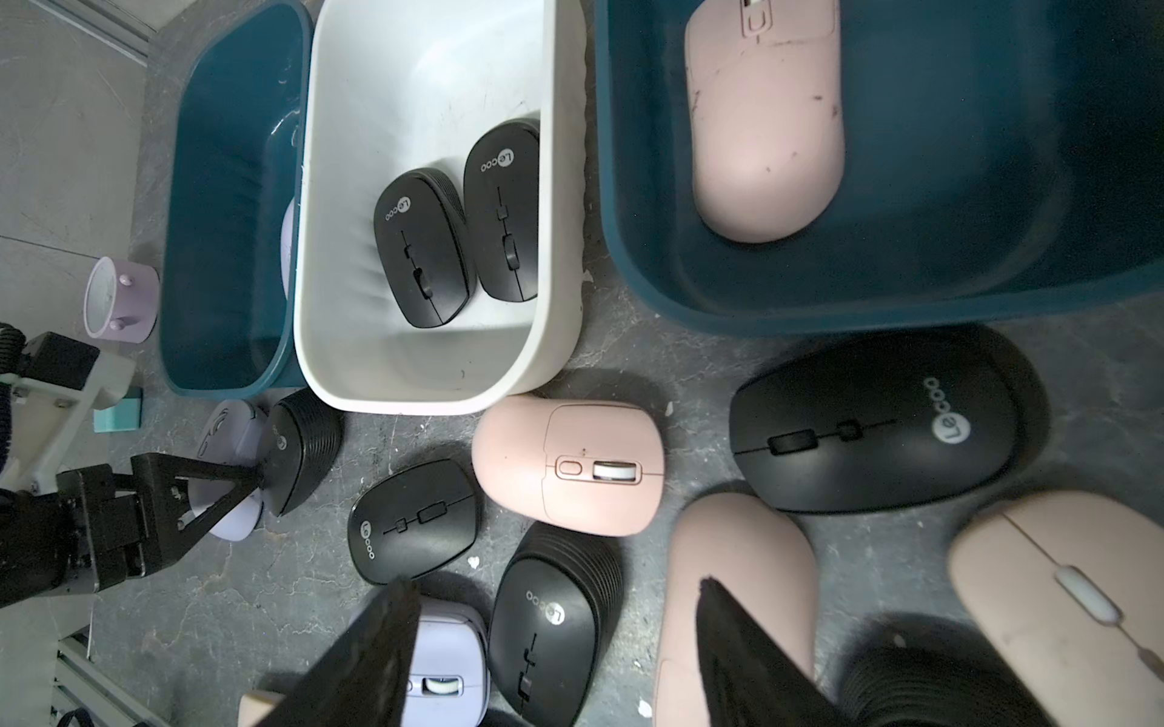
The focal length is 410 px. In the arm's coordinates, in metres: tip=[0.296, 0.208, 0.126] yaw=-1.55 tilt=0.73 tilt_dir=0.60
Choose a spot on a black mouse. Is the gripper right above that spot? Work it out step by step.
Black mouse: pixel (547, 636)
Going straight down, the gripper lands at: (659, 512)
Error right in the image ≈ -0.050 m
Error up in the image ≈ -0.054 m
Image right, in the arm's axes = (cos(yaw), sin(yaw)) = (cos(-1.55), sin(-1.55)) = (0.021, -1.000)
Image up, in the arm's axes = (-sin(yaw), cos(yaw)) = (1.000, 0.021)
Move = error right · image right + error up · image up = -0.050 · (0.021, -1.000) + (-0.054) · (1.000, 0.021) = (-0.055, 0.049) m
New position = tip + move = (0.296, 0.208) + (-0.055, 0.049) = (0.241, 0.257) m
Length of the move = √((-0.055)² + 0.049²) = 0.074 m
Lined up (within 0.02 m)? 0.074 ≥ 0.02, so no
